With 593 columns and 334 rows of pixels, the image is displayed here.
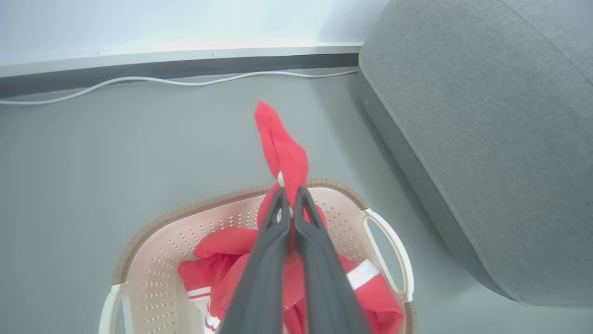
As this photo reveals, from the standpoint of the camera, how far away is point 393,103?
1.429 feet

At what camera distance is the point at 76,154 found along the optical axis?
15.69 inches

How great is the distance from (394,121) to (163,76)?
1.682 feet

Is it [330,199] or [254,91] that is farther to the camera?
[254,91]

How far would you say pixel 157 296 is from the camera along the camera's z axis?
10.53 inches

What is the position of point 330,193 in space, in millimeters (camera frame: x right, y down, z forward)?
(44, 24, 310)

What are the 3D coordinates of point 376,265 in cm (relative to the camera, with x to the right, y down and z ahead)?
(10.0, 11.4, 28.6)

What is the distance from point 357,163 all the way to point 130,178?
0.465m

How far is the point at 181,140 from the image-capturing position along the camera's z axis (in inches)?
18.04

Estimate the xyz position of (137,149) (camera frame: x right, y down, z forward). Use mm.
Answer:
(-312, -51, 429)

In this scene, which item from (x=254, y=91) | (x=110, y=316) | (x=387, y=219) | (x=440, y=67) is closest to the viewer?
(x=110, y=316)

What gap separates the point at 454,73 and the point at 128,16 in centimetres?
55.3

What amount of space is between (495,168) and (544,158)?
5.3cm

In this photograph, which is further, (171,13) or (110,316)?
(171,13)

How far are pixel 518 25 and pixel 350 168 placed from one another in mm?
344

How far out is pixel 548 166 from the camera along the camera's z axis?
247 millimetres

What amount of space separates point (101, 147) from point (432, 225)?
69.8 cm

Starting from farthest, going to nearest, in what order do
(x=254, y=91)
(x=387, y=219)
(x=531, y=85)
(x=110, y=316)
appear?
(x=254, y=91) → (x=387, y=219) → (x=531, y=85) → (x=110, y=316)

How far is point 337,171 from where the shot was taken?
508mm

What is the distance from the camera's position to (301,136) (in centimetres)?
53.0

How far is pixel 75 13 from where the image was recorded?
0.347 metres

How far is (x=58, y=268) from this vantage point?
32.1 cm

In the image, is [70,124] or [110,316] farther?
[70,124]
